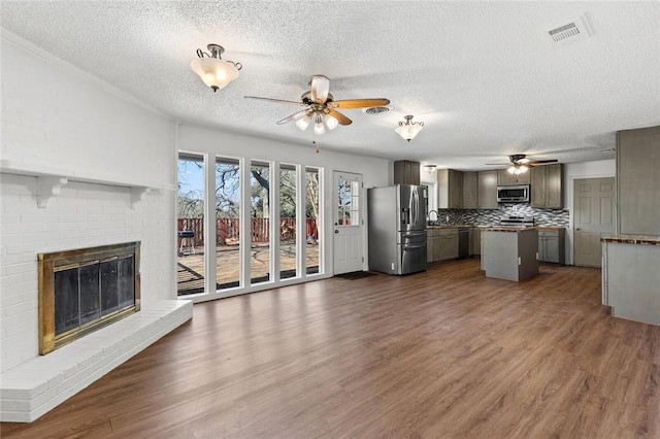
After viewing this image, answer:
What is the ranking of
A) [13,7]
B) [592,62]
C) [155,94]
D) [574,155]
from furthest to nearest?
[574,155]
[155,94]
[592,62]
[13,7]

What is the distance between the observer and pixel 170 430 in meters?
1.80

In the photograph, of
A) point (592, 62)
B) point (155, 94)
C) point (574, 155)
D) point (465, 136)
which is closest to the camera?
point (592, 62)

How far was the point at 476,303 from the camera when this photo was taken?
4.35m

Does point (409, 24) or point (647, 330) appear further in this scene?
point (647, 330)

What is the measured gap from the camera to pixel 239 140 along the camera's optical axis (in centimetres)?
488

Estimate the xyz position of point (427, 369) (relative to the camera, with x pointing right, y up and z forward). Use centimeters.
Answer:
(75, -116, 250)

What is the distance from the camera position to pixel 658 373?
7.86ft

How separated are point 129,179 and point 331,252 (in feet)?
12.4

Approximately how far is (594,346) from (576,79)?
2.40 m

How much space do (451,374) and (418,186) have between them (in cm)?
514

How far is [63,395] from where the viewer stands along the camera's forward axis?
2100mm

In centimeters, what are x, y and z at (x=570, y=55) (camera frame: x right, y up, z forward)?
(182, 125, 246)

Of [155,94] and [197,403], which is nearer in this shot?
[197,403]

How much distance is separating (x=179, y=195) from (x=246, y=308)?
1.91m

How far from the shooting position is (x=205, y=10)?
6.33 feet

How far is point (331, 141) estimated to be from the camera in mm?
5410

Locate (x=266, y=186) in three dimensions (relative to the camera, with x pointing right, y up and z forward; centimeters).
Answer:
(-110, 58, 560)

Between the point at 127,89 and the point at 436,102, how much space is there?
10.4ft

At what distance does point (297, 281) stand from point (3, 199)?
3.97 m

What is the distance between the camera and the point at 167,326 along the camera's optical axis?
3283mm

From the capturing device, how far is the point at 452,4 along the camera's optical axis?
1860 millimetres

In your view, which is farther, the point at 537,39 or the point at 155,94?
the point at 155,94
